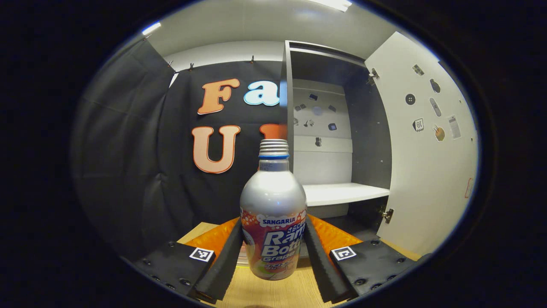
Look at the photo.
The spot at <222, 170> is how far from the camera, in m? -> 0.690 metres.
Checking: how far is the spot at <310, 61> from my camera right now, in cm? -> 40.7 centimetres.
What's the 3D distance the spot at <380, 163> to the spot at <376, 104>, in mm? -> 249 millimetres.
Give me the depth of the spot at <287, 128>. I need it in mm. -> 308 millimetres.
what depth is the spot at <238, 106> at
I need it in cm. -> 72.1 centimetres.
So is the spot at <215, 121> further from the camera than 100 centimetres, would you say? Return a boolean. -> False
